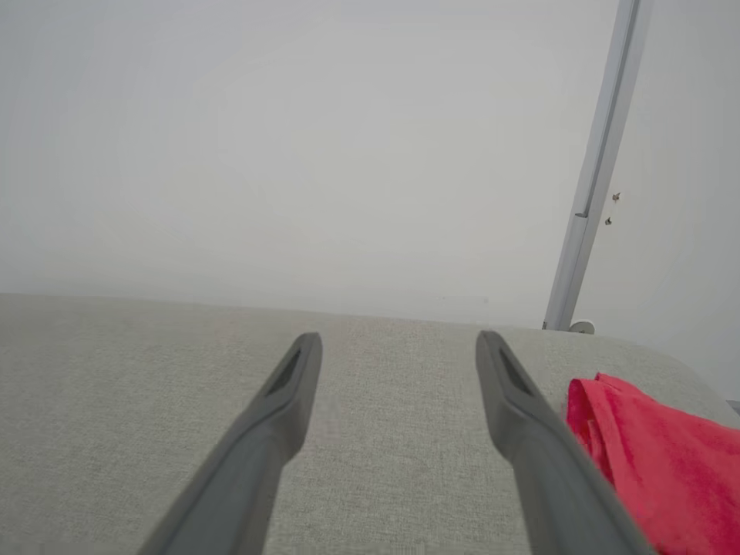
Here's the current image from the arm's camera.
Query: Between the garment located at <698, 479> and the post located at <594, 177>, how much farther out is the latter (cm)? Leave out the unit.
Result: 30.7
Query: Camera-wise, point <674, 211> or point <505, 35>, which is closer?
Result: point <505, 35>
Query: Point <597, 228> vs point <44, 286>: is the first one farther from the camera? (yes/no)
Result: No
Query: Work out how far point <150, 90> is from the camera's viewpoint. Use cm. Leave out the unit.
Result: 51.7
